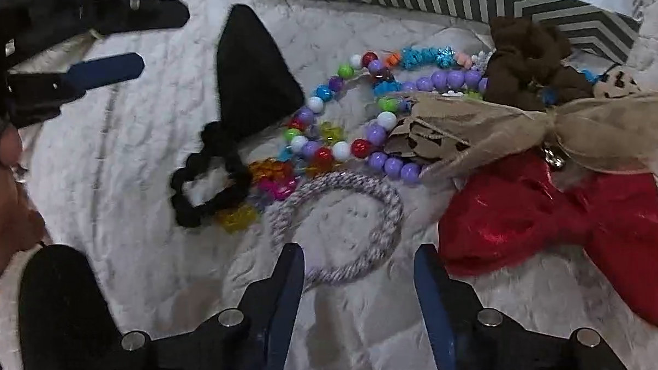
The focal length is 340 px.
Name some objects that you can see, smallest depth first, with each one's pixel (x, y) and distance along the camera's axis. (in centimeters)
brown scrunchie: [527, 58]; 14.1 cm
braided hair tie: [279, 218]; 16.9 cm
black fabric bow: [257, 89]; 18.3 cm
black scrunchie: [216, 142]; 18.7 cm

